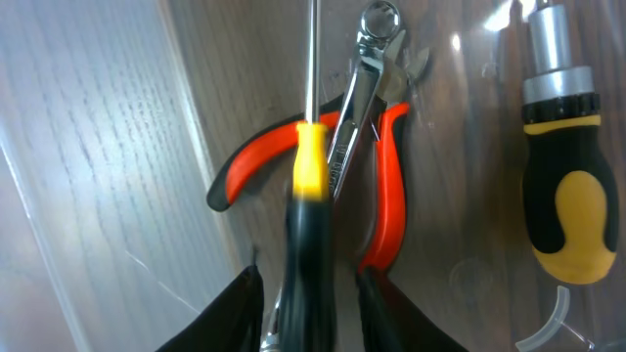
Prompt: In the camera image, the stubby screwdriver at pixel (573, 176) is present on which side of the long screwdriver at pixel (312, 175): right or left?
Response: right

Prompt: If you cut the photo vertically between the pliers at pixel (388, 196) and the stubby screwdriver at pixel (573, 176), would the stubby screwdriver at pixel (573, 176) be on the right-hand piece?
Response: yes

